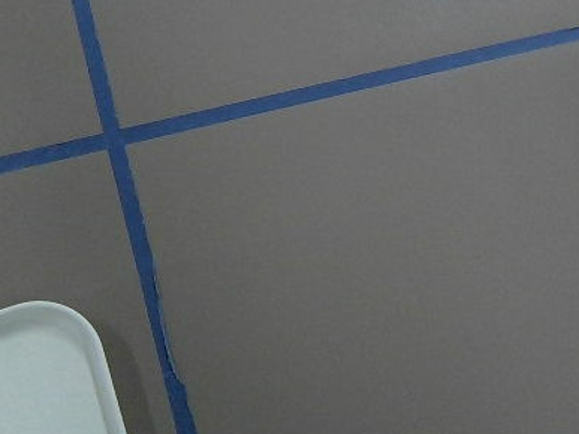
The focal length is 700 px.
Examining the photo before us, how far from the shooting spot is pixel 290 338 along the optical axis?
1.281ft

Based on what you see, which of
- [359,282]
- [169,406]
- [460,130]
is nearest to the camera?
[169,406]

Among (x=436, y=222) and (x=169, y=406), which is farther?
(x=436, y=222)

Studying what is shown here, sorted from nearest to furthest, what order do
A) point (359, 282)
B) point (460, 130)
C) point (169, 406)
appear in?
point (169, 406) < point (359, 282) < point (460, 130)

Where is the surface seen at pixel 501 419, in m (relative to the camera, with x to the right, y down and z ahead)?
(0.120, 0.115, 0.391)

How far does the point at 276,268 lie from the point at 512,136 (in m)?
0.17

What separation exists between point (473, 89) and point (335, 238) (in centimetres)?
13.4

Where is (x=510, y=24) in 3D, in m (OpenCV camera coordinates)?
(0.146, -0.127, 0.449)

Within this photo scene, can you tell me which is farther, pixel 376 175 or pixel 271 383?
pixel 376 175

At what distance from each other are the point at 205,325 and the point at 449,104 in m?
0.20

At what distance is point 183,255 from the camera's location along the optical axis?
395 millimetres

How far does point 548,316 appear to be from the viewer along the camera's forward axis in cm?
40.7

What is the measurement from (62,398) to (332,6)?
0.915 feet

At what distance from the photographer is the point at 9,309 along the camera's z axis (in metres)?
0.37

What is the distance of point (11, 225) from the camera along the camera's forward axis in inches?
15.35

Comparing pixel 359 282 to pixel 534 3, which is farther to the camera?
pixel 534 3

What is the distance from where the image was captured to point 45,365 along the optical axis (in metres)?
0.37

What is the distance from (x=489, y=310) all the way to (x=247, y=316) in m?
0.14

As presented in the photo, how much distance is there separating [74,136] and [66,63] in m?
0.05

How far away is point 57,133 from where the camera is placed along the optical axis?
1.327ft

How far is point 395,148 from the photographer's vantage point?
422mm

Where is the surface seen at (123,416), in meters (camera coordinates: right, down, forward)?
(-0.086, 0.104, 0.373)

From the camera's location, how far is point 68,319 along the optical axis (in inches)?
14.82
